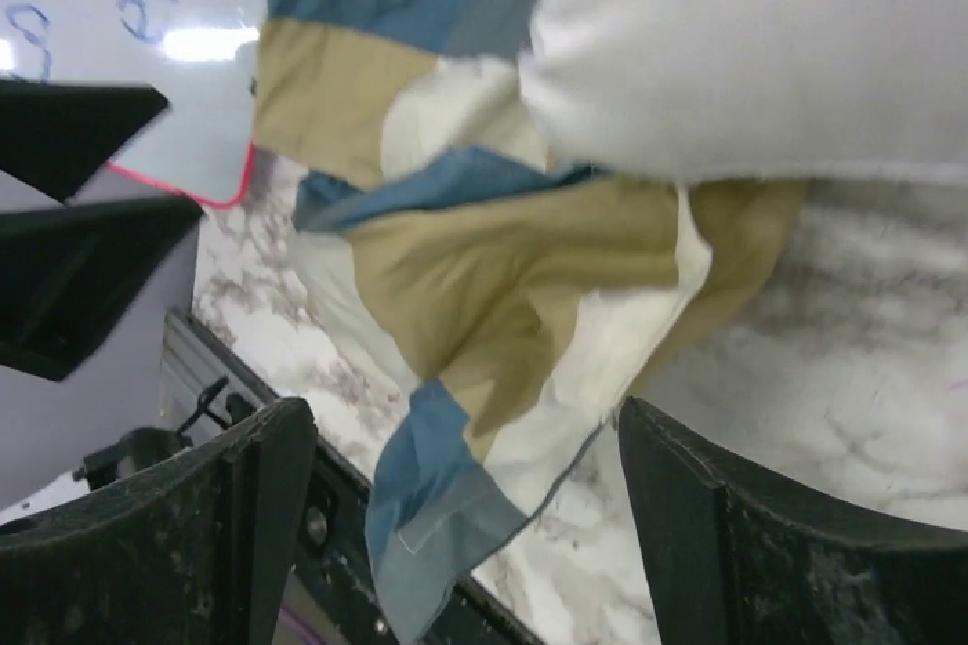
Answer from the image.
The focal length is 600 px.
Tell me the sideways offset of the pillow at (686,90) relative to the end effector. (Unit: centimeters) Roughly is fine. 5 right
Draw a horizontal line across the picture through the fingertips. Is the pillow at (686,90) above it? yes
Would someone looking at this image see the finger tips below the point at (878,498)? no
